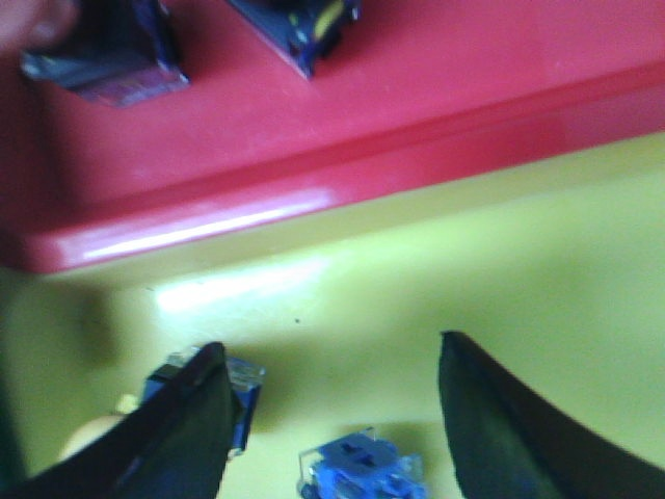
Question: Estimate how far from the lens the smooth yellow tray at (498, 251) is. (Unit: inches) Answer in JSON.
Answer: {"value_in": 7.5}

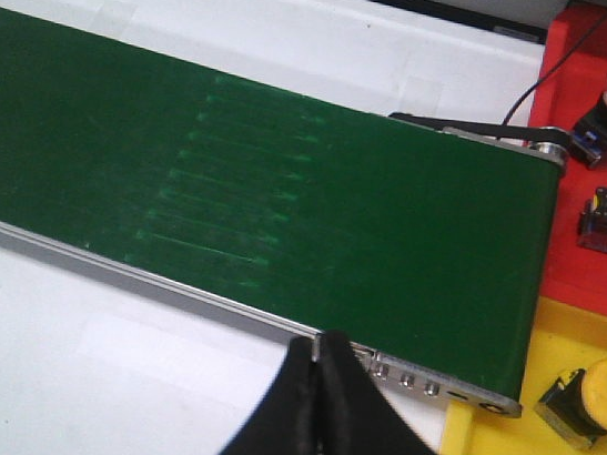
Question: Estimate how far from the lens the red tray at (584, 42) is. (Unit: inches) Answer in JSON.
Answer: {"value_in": 17.7}

